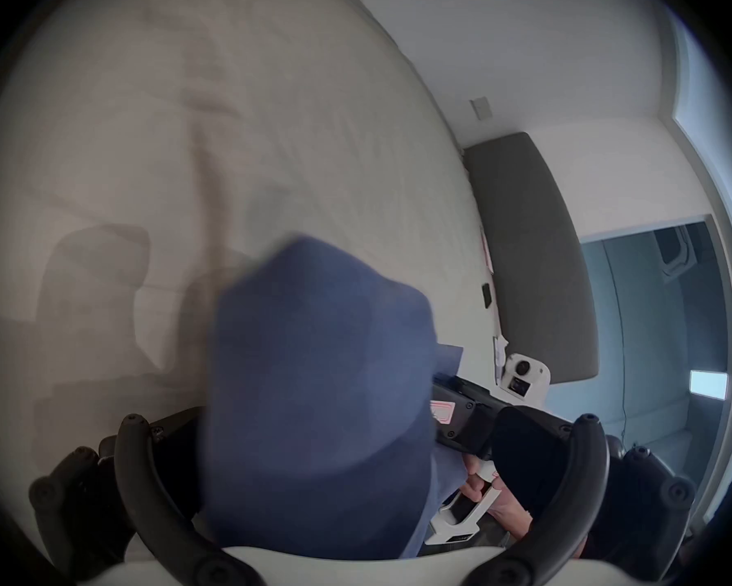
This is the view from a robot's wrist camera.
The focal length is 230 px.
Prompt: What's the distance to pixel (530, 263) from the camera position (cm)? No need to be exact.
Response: roughly 94 cm

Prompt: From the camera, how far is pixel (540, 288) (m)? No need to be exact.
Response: roughly 0.89 m

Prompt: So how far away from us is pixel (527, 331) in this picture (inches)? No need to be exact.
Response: roughly 35 in

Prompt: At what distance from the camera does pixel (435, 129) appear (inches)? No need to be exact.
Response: roughly 22 in

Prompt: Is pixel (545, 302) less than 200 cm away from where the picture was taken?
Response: yep

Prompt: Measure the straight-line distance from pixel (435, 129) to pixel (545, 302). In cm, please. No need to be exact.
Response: roughly 87 cm

